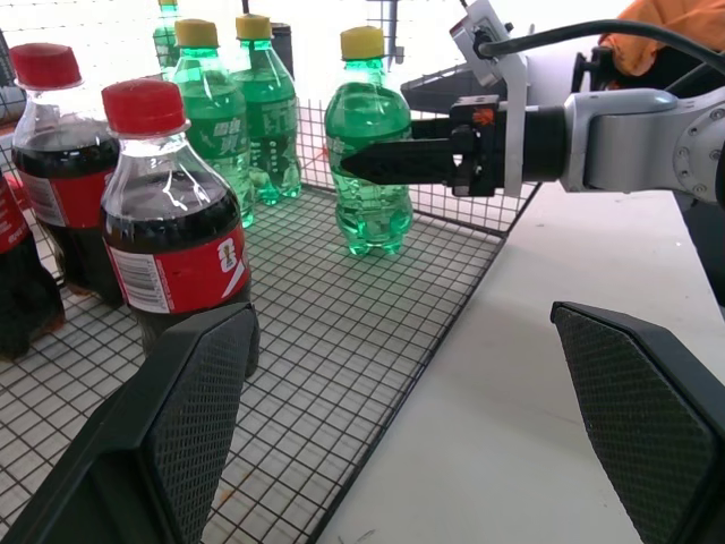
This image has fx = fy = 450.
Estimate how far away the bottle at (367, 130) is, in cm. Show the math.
Physical size ≈ 15.2 cm
Endpoints: (365, 27), (370, 247)
Size in pixels = √((370 - 365)² + (247 - 27)²) = 220 px
Depth = focal length × physical size / size in pixels = 450 × 15.2 / 220 = 31.1 cm
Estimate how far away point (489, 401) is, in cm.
24.6
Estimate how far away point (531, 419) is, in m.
0.237
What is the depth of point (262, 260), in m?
0.357
